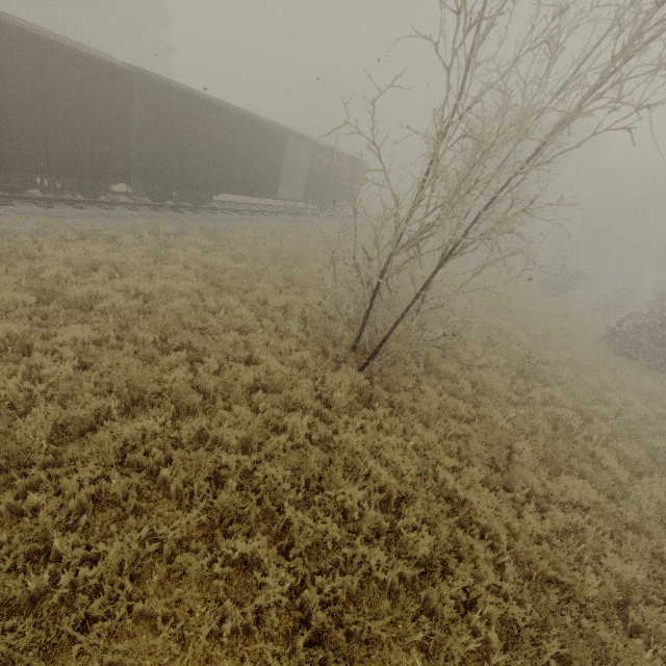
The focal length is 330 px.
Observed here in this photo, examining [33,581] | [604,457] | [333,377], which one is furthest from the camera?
[604,457]

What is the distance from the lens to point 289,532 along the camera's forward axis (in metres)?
4.93

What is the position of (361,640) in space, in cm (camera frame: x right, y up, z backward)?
(36, -386, -418)

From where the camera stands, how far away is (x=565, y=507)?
6941 millimetres

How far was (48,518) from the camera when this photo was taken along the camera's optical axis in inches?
153

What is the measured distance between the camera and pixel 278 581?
13.8ft

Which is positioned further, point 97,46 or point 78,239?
point 97,46

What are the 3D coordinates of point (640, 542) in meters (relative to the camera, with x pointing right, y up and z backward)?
(6.30, -4.29, -6.82)

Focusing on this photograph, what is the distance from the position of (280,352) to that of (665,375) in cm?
2035

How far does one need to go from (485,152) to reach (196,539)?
8.24 metres

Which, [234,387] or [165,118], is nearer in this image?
[234,387]

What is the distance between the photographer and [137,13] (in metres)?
29.8

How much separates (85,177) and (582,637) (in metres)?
17.1

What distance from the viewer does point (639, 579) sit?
5.57 metres

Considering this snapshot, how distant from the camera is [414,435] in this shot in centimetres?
764

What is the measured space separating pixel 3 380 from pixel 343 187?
81.5 feet

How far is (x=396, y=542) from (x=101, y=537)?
13.7ft

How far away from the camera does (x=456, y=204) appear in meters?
7.01

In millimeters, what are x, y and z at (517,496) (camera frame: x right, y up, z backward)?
(3824, -3393, -6895)

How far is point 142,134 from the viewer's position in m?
13.3

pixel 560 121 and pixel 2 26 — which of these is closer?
pixel 560 121

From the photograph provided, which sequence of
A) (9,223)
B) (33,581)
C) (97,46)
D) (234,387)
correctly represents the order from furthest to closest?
(97,46), (9,223), (234,387), (33,581)
